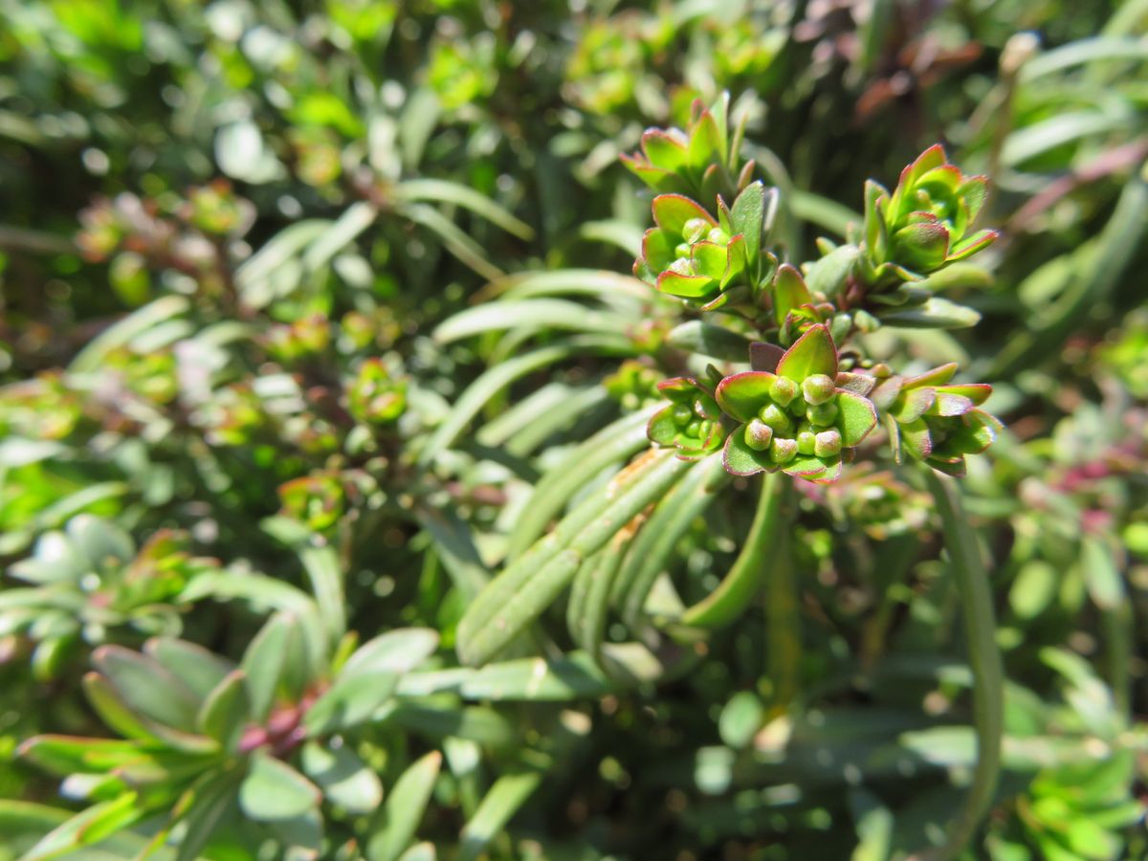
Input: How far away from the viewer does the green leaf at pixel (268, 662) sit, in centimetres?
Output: 13.0 centimetres from the camera.
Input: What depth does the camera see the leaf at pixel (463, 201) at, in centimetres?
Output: Looks like 16.2 centimetres.
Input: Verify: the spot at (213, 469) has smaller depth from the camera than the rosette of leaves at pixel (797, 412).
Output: No.
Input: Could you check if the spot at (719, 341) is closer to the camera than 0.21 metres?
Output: Yes.
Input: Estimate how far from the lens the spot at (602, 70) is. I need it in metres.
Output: 0.163 metres.
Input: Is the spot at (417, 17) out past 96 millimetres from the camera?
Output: Yes.
